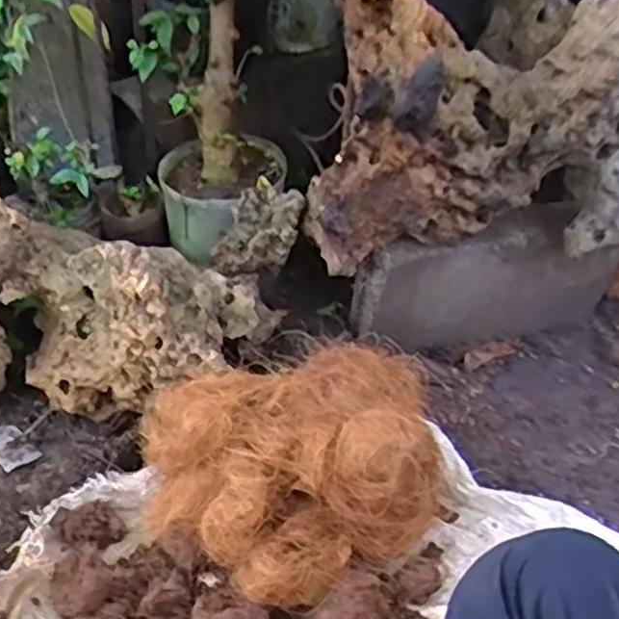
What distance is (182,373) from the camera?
0.71m

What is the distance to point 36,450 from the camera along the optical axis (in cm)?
73.6

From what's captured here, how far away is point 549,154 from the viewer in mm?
729

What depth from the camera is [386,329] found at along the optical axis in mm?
875

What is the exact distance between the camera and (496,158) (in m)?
0.71

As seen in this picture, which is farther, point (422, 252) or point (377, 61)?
point (422, 252)

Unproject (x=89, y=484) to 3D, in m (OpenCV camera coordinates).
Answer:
(-0.220, 0.175, 0.696)

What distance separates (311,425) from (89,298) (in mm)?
285

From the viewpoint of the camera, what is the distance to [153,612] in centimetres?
61.5

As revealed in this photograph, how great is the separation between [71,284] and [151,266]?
0.379ft

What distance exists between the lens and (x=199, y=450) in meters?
0.67

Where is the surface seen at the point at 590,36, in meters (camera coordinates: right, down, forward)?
(0.222, -0.218, 0.666)

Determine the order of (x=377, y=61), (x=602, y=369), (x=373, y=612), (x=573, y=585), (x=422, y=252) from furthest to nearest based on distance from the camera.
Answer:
(x=602, y=369), (x=422, y=252), (x=377, y=61), (x=373, y=612), (x=573, y=585)

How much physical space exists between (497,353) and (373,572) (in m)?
0.35

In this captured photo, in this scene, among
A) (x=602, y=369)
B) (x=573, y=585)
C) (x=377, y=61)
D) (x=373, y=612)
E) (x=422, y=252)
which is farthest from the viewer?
(x=602, y=369)

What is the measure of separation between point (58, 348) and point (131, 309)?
0.376 feet

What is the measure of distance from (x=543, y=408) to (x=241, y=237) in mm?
391

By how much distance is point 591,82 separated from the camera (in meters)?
0.68

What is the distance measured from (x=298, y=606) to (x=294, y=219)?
1.319 ft

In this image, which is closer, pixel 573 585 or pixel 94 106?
pixel 573 585

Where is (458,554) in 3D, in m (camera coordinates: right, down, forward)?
(0.142, 0.238, 0.714)

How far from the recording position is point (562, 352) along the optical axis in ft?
3.06

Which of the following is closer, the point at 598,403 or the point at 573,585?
the point at 573,585
